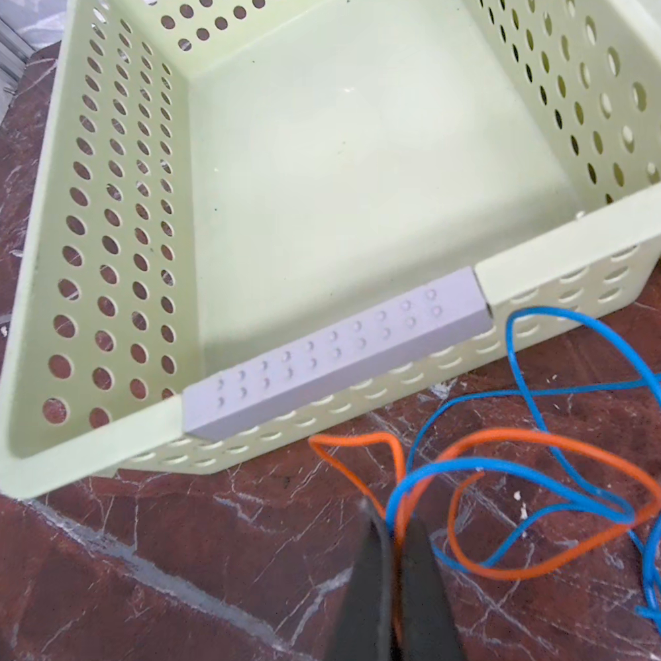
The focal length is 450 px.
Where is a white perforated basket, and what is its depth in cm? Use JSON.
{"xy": [383, 132], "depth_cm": 24.2}
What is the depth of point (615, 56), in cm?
12.9
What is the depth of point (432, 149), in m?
0.227
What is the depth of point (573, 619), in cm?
14.0
